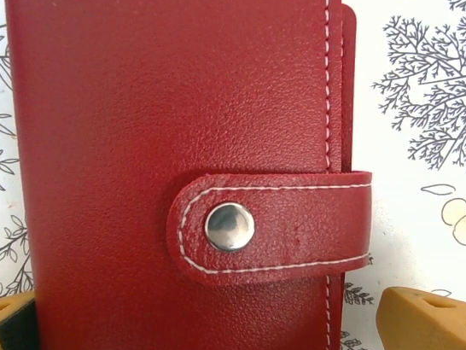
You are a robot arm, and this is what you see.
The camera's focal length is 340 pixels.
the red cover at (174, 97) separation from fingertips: 5.9 centimetres
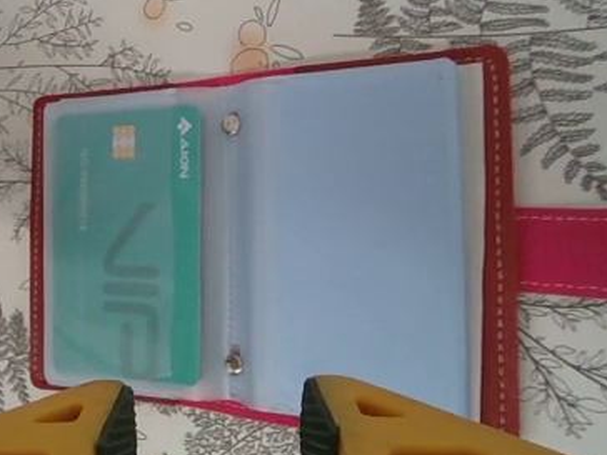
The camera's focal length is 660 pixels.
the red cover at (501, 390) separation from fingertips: 10.4 centimetres
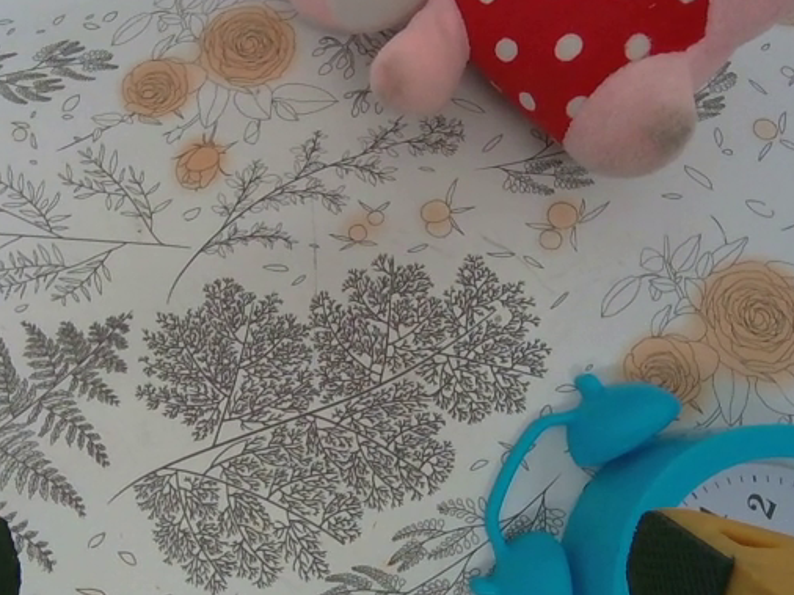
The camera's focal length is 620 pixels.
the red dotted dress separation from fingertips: 17.8 centimetres
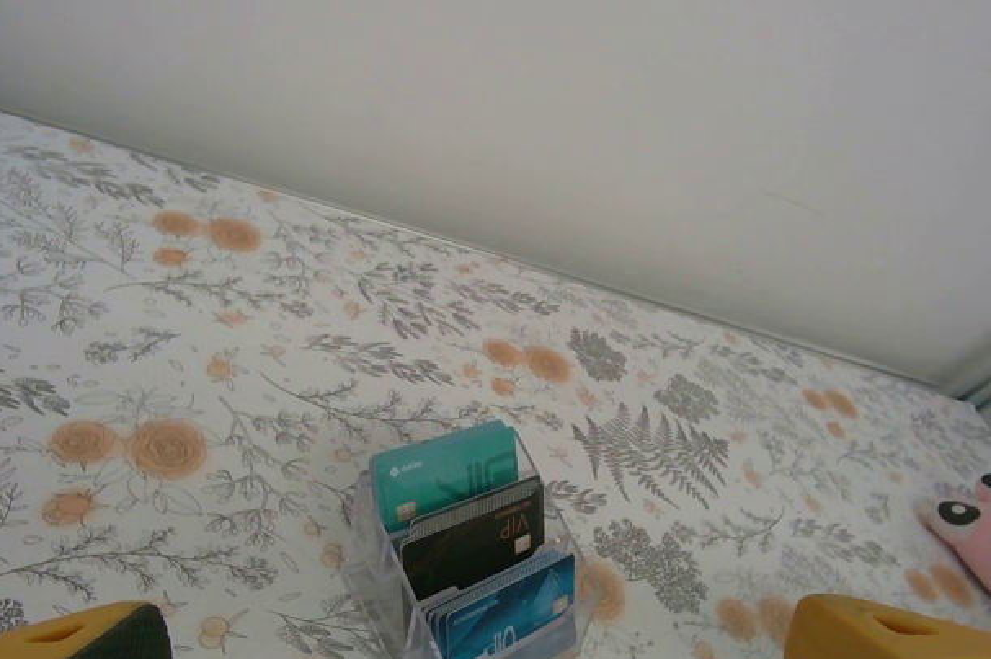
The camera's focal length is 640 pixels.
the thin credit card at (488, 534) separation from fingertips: 23.6 centimetres
